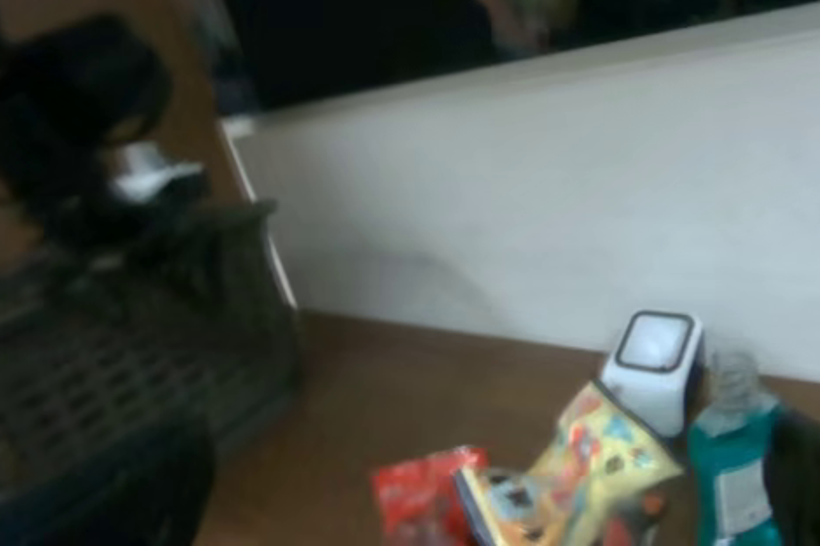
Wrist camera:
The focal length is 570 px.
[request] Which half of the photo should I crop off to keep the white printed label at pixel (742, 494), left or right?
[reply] left
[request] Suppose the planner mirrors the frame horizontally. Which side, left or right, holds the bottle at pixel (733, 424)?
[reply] left
